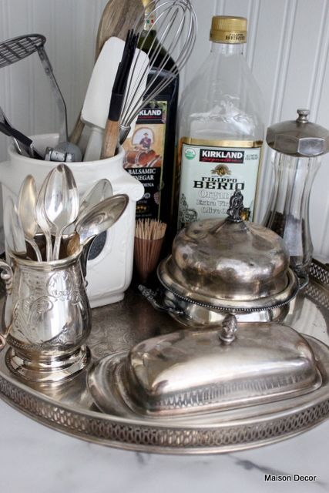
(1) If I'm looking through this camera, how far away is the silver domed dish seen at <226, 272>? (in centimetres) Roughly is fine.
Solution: 105cm
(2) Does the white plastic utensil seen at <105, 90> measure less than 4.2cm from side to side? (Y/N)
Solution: N
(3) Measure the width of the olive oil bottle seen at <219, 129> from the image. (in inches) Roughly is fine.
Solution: 4in
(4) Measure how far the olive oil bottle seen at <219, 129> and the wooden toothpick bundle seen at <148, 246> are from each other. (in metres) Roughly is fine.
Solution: 0.18m
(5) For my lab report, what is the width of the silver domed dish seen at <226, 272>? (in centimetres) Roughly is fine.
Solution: 16cm
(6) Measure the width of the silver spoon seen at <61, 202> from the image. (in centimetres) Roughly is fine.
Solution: 3cm
